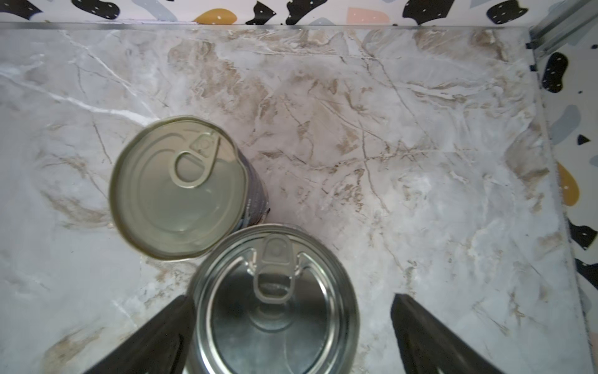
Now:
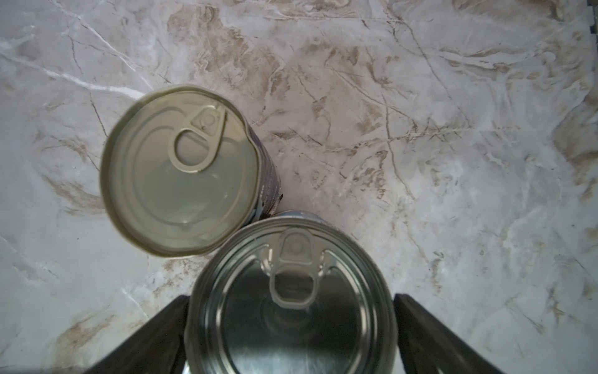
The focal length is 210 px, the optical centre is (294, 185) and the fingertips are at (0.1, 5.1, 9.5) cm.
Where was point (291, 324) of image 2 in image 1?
[271, 318]
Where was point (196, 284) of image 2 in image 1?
[191, 282]
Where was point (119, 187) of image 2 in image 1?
[125, 199]
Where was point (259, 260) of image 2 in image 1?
[244, 261]
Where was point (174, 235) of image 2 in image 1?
[172, 241]
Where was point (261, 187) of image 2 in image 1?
[248, 200]
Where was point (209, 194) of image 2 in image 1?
[203, 206]
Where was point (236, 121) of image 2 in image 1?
[227, 145]
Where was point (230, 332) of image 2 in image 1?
[218, 325]
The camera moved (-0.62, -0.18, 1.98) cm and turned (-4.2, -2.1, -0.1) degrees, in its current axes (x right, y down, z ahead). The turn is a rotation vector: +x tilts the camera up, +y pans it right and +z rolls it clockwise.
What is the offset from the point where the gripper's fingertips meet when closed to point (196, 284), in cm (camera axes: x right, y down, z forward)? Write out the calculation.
In image 1: (191, 282)
Lens distortion: small
With the camera's turn undone = (191, 282) rotated by (4.2, 2.1, 0.1) degrees = (203, 262)
Shift in y = 262 - 284 = -22 px
Pixels from centre = 262 - 185 = 77 px
Depth = (focal length * move down - pixels from centre * move ahead) / shift = (210 * (-0.18) - 77 * 1.98) / (-22) = (-37.8 - 152.46) / (-22) = -190.26 / (-22) = 8.6 cm
Right of the camera: about -4.0 cm
Down from the camera: about 3.8 cm
Offset = (right, down, depth) - fingertips = (-4.0, 3.8, 8.6) - (0.1, 5.1, 9.5) = (-4.1, -1.3, -0.9) cm
Is that point where the fingertips would close? maybe
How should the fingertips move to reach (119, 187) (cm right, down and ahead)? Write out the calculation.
In image 1: (125, 199)
Lens distortion: small
With the camera's turn undone = (125, 199) rotated by (4.2, 2.1, 0.1) degrees = (138, 183)
Shift in x = 138 - 119 = 19 px
Pixels from centre = 138 - 294 = -156 px
Depth = (focal length * move right - pixels from centre * move ahead) / shift = (210 * (-0.62) - (-156) * 1.98) / 19 = (-130.2 - (-308.88)) / 19 = 178.68 / 19 = 9.4 cm
Right of the camera = (x - centre x) * depth / focal length = (119 - 294) * 9.4 / 210 = -7.8 cm
Down from the camera = (y - centre y) * depth / focal length = (187 - 185) * 9.4 / 210 = 0.1 cm
Offset = (right, down, depth) - fingertips = (-7.8, 0.1, 9.4) - (0.1, 5.1, 9.5) = (-7.9, -5.0, -0.1) cm
Is that point where the fingertips would close? no
